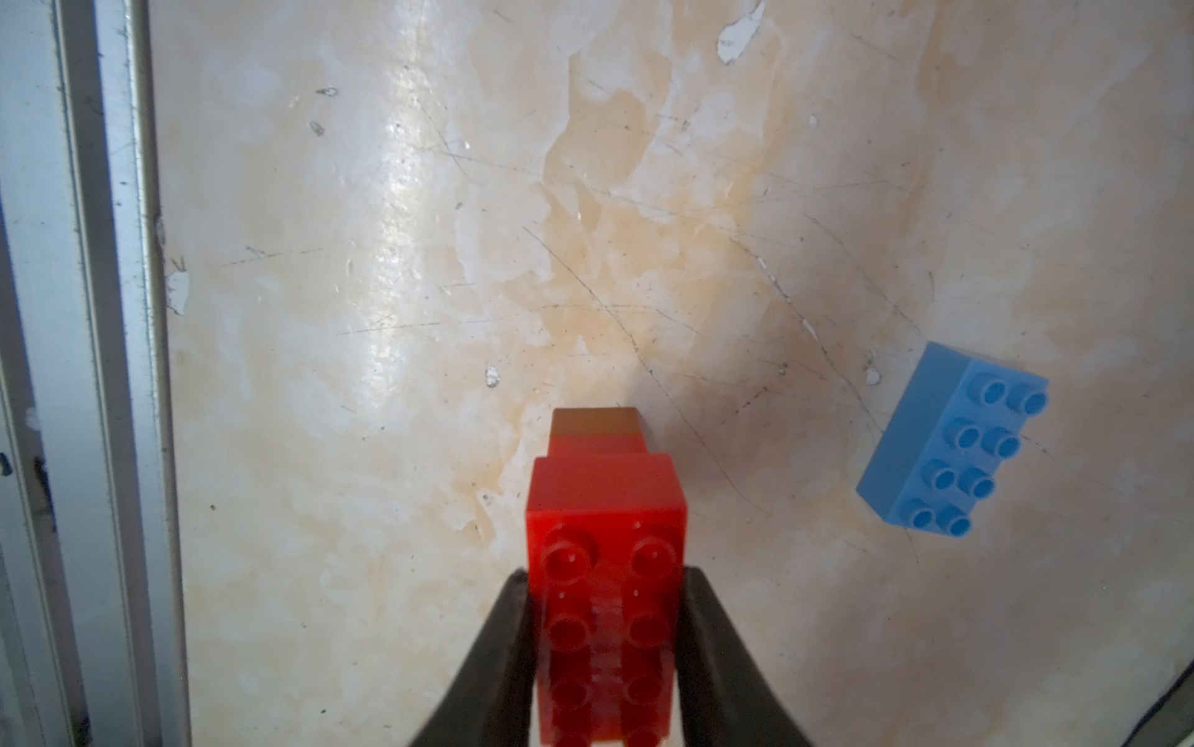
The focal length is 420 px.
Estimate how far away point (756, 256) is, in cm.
14.4
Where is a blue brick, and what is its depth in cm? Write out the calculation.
Pixel: (967, 403)
Opposite edges: (911, 528), (994, 361)
Size in pixels = √((994 - 911)² + (528 - 361)²) = 186 px
Actual size ≈ 6.4 cm
Distance from the camera = focal length × actual size / size in pixels = 420 × 6.4 / 186 = 14.5 cm
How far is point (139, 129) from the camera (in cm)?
12.3
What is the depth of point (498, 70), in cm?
12.3
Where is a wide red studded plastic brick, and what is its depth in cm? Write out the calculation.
Pixel: (594, 675)
Opposite edges: (529, 577), (682, 577)
Size in pixels = 682 - 529 = 153 px
Actual size ≈ 2.9 cm
Distance from the camera = focal length × actual size / size in pixels = 420 × 2.9 / 153 = 8.0 cm
